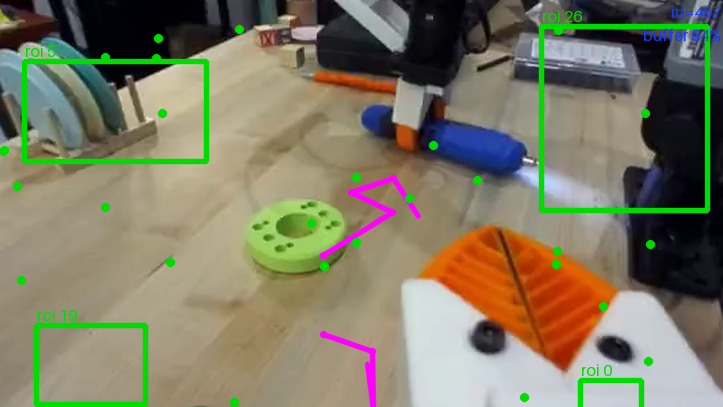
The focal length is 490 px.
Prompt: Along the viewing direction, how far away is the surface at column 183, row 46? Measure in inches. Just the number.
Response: 93.7

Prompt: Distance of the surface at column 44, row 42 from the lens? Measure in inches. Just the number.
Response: 21.1

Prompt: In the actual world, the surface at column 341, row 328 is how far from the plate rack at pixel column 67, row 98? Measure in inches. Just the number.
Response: 15.0

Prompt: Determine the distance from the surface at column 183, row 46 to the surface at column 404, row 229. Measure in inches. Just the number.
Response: 88.3

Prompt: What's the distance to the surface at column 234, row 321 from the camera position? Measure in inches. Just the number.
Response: 14.6

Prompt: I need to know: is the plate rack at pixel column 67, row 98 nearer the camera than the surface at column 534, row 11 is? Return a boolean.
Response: True

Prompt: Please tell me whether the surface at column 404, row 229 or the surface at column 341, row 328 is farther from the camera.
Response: surface at column 404, row 229

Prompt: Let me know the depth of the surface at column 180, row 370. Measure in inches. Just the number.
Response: 13.3

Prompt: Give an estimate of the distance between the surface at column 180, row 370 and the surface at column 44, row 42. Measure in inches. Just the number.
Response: 16.0

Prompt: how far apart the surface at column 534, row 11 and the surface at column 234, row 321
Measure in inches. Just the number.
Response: 69.0

